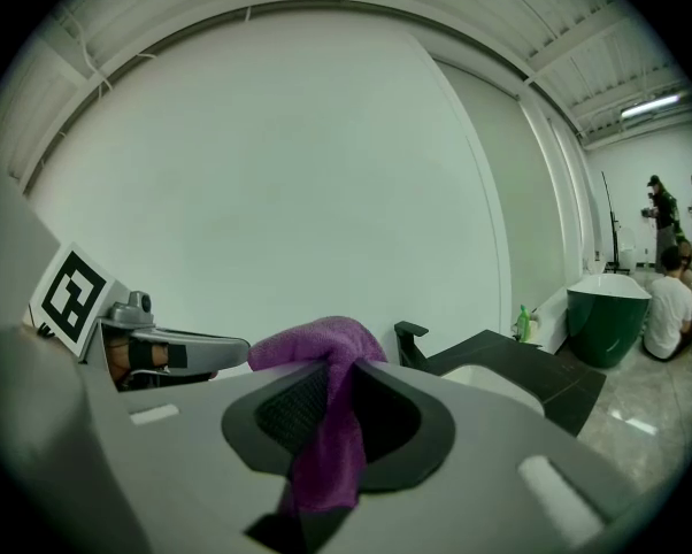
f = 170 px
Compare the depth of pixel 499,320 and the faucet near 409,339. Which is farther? pixel 499,320
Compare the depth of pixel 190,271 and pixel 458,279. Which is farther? pixel 458,279
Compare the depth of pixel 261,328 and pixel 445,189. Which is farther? pixel 445,189
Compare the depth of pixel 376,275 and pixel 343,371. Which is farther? pixel 376,275
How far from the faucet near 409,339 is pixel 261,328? 43.3 centimeters
